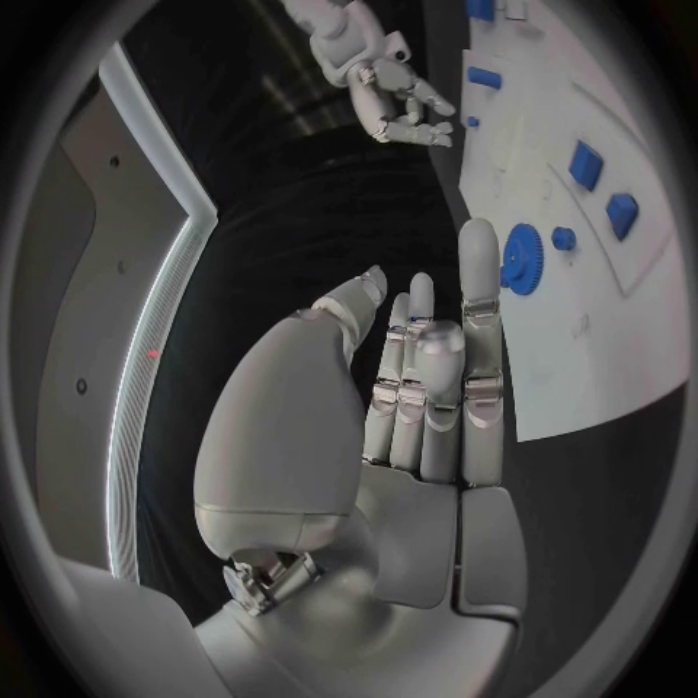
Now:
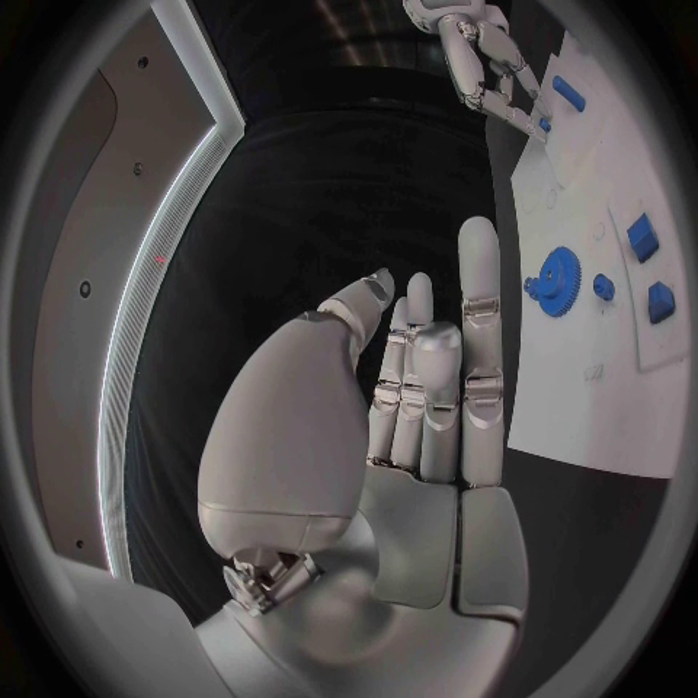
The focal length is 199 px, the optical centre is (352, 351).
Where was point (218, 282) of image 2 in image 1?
[210, 367]
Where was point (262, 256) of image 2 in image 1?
[248, 333]
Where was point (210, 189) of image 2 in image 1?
[192, 278]
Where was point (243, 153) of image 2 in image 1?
[219, 238]
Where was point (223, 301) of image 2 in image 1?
[216, 384]
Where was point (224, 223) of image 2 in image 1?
[209, 308]
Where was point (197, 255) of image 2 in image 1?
[187, 343]
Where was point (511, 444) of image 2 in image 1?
[519, 438]
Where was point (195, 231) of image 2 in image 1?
[183, 321]
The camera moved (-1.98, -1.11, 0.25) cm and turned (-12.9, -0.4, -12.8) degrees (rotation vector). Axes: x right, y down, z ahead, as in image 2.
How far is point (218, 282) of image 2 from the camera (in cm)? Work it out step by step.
Match in image 1: (210, 367)
Lens distortion: too large to triangulate
Estimated depth ≈ 65.3 cm
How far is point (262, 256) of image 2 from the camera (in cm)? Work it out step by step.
Match in image 1: (248, 333)
Lens distortion: too large to triangulate
Estimated depth ≈ 62.1 cm
